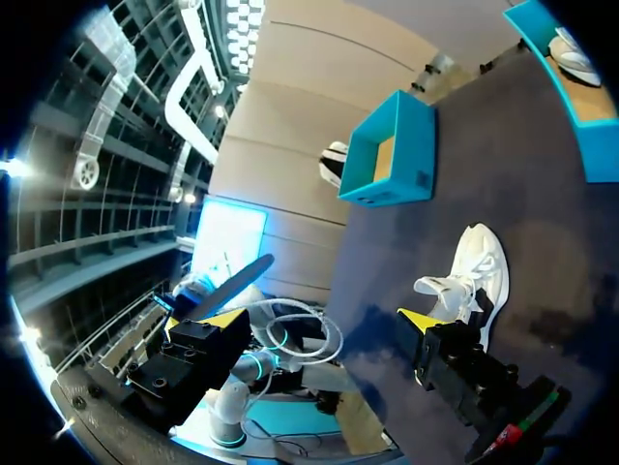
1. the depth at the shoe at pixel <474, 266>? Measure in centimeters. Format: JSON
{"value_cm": 24.2}
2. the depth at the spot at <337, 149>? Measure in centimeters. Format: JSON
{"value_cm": 172.6}
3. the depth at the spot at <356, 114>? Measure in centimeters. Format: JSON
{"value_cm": 207.8}
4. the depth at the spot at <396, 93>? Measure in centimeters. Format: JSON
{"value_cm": 44.1}
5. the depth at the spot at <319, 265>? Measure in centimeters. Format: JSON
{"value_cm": 219.4}
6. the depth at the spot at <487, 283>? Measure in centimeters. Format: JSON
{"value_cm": 23.5}
